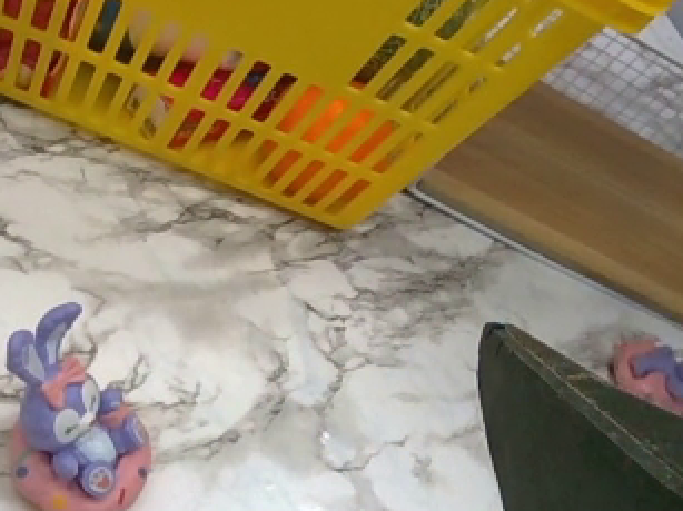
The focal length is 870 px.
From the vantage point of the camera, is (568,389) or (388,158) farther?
(388,158)

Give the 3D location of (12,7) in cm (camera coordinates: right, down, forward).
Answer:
(-16.2, -12.2, 41.4)

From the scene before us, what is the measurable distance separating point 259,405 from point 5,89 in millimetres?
218

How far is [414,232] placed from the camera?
581 mm

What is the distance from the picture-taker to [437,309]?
0.552 m

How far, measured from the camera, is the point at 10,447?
37.3cm

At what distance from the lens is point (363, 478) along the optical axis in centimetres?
45.6

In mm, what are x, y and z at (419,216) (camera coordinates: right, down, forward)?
(51, -26, 592)

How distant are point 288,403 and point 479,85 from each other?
189mm

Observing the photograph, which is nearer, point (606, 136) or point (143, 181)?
point (143, 181)

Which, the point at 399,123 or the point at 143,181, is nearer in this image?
the point at 399,123

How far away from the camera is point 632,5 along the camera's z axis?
0.364 meters

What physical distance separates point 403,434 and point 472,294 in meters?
0.127

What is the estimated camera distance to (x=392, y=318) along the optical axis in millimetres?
528

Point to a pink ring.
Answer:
(74, 436)

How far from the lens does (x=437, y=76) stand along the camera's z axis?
16.71 inches

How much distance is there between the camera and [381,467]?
46.6 cm

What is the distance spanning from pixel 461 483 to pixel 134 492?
0.191m
